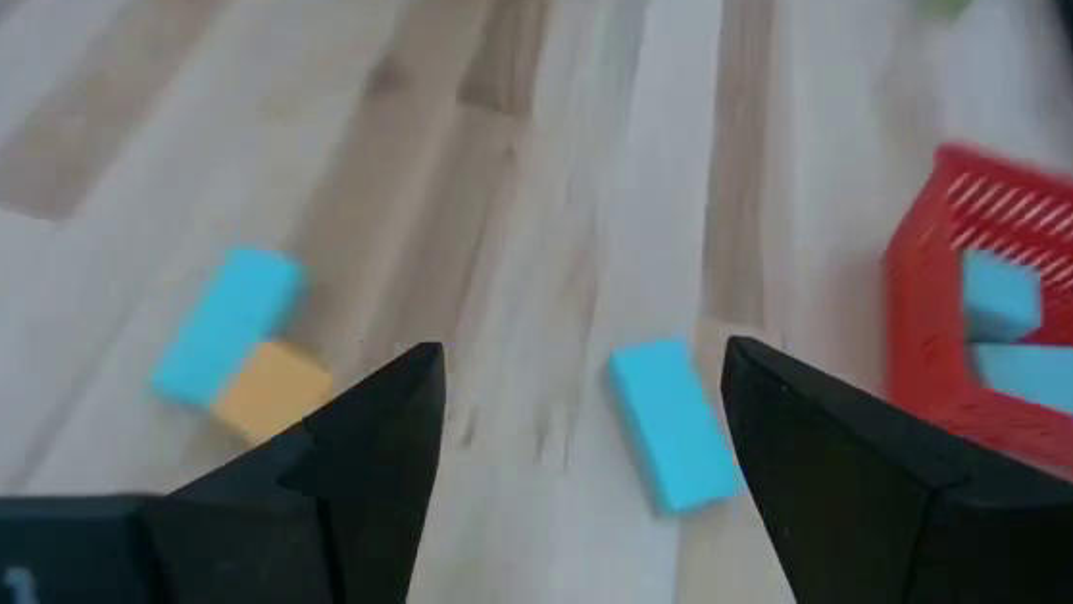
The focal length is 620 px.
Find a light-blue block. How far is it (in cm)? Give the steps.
Pixel: (685, 460)
Endpoints: (640, 345), (703, 504)
Size in pixels = √((703 - 640)² + (504 - 345)²) = 171 px
True size ≈ 6.0 cm
Distance from the camera = focal length · true size / size in pixels = 620 · 6.0 / 171 = 21.8 cm
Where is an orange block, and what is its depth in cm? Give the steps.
Pixel: (279, 391)
Endpoints: (244, 436), (307, 356)
Size in pixels = √((307 - 244)² + (436 - 356)²) = 102 px
True size ≈ 3.0 cm
Distance from the camera = focal length · true size / size in pixels = 620 · 3.0 / 102 = 18.2 cm
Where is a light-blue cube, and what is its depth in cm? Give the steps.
Pixel: (1002, 299)
Endpoints: (1001, 258), (1001, 341)
Size in pixels = 341 - 258 = 83 px
True size ≈ 3.4 cm
Distance from the camera = focal length · true size / size in pixels = 620 · 3.4 / 83 = 25.4 cm
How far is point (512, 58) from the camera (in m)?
0.327
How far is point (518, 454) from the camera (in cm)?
22.6
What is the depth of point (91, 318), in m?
0.232
